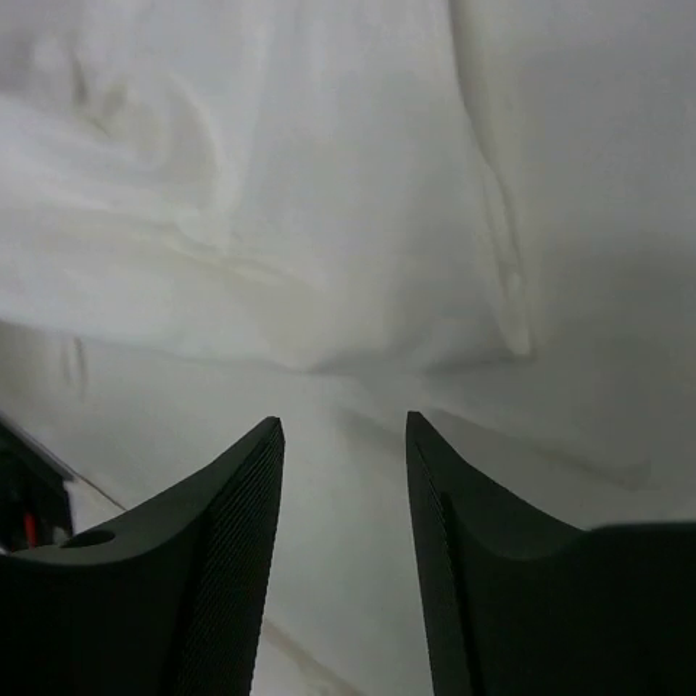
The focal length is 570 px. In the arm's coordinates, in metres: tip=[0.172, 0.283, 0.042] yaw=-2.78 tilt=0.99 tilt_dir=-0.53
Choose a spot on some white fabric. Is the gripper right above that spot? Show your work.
White fabric: at (251, 180)
Where the gripper would land: (399, 409)
Offset right in the picture ≈ -0.059 m
Offset up in the picture ≈ 0.070 m
Picture right, in the arm's axes = (cos(yaw), sin(yaw)) = (cos(-2.78), sin(-2.78)) = (-0.935, -0.354)
Picture up, in the arm's axes = (-sin(yaw), cos(yaw)) = (0.354, -0.935)
Move = offset right * picture right + offset up * picture up = -0.059 * (-0.935, -0.354) + 0.070 * (0.354, -0.935) = (0.080, -0.045) m
Target = tip + move = (0.172, 0.283) + (0.080, -0.045) = (0.252, 0.238) m
Distance to move = sqrt(0.080^2 + (-0.045)^2) = 0.092 m
Lined up (within 0.02 m)? 0.092 >= 0.02, so no
